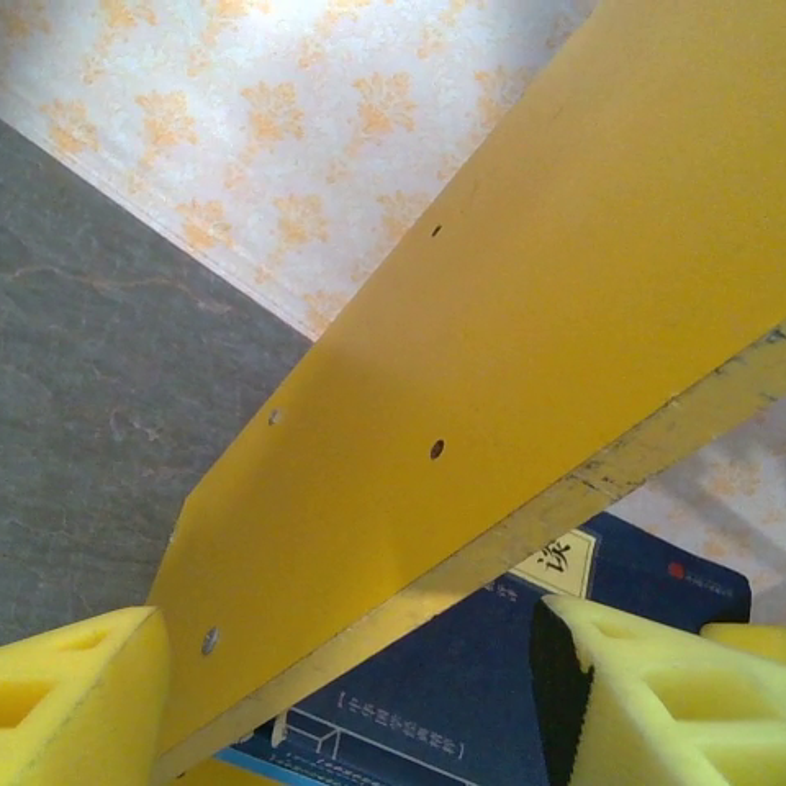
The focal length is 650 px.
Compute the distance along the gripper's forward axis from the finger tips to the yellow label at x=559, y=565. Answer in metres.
About 0.140 m
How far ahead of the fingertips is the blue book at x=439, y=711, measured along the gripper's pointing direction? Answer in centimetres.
About 8.2 cm
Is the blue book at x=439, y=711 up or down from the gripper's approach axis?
Down
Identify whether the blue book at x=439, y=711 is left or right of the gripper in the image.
Right
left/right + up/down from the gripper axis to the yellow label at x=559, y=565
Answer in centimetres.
Right: 8.4 cm / down: 10.8 cm
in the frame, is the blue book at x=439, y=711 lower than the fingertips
Yes
